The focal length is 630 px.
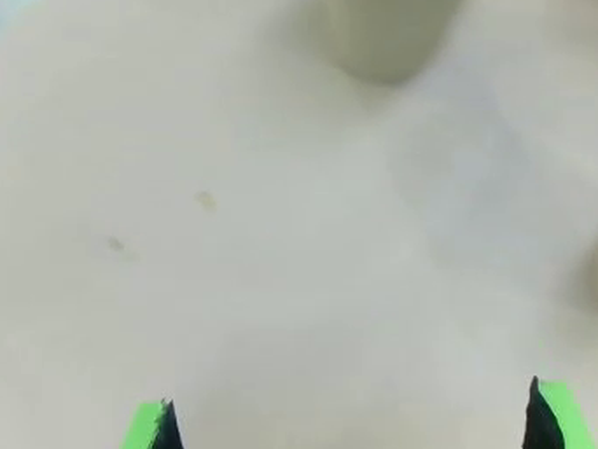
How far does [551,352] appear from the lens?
353mm

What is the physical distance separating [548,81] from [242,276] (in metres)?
0.228

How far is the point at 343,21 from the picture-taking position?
0.316 m

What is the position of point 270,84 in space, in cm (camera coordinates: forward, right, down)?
(38.1, -1.8, -8.5)

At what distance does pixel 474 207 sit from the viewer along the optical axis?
1.202 feet

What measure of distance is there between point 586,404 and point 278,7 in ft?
1.027

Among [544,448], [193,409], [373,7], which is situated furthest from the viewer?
[193,409]

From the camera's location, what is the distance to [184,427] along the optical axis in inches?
13.83

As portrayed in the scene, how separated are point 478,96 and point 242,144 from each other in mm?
148

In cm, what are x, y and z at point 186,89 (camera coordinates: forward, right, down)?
(38.2, -7.0, -8.3)

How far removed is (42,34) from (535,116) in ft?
1.073

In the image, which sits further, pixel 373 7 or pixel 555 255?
pixel 555 255

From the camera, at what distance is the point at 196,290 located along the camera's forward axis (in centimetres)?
36.3

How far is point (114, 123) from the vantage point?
38.0 cm

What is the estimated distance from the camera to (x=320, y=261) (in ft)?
1.194

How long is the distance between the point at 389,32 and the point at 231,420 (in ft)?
0.749

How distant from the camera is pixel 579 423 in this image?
0.116 meters

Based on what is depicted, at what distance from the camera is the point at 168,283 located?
14.32 inches

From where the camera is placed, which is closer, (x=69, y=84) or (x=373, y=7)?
(x=373, y=7)

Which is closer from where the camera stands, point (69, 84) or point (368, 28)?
point (368, 28)

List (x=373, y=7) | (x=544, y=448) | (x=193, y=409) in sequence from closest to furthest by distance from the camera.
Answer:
(x=544, y=448) → (x=373, y=7) → (x=193, y=409)

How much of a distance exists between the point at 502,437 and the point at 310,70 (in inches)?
9.82

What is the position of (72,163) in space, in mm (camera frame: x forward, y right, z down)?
(376, -141, -38)
